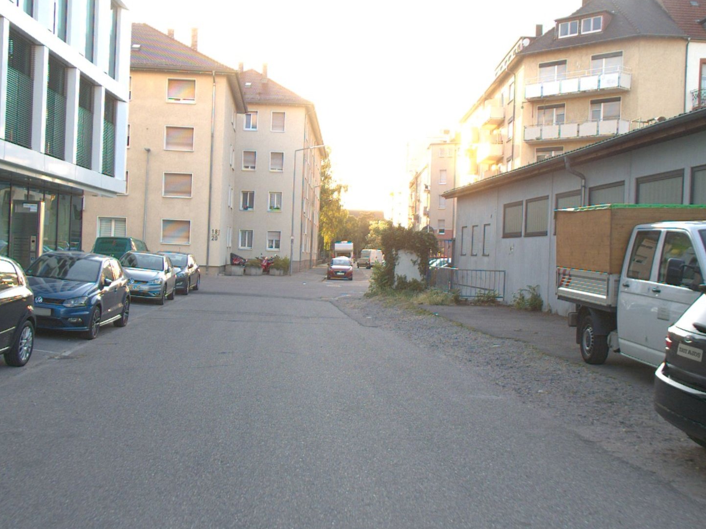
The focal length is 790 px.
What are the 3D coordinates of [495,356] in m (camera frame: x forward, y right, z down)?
(12.64, 2.25, 1.39)

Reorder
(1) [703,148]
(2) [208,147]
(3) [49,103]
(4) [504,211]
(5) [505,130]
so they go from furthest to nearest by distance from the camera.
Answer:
1. (5) [505,130]
2. (2) [208,147]
3. (4) [504,211]
4. (3) [49,103]
5. (1) [703,148]

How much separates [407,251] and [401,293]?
241cm

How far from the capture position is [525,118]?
56156 mm

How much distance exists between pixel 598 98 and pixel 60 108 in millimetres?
38079

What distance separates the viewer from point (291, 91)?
66393 mm

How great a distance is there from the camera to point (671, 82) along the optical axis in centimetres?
5105

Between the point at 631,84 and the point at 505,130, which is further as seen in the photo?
the point at 505,130

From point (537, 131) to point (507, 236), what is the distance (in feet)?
102

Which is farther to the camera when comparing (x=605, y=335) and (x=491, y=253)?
(x=491, y=253)

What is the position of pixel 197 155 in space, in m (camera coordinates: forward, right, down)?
(48.35, -9.55, -6.41)

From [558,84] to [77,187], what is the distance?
121 feet

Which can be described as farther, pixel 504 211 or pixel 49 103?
pixel 504 211

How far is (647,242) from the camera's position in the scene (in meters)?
10.3

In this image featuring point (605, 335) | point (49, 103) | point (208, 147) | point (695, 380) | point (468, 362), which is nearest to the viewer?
point (695, 380)

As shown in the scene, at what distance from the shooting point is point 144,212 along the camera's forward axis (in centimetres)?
4809

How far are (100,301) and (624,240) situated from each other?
9.01m

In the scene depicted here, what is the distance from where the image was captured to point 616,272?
1051cm

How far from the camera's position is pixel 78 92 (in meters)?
25.0

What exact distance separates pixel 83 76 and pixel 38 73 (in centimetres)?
381

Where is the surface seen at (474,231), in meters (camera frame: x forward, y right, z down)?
(29.11, 4.44, -1.13)

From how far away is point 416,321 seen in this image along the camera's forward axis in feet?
64.1

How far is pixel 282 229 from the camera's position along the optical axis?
65.2 meters
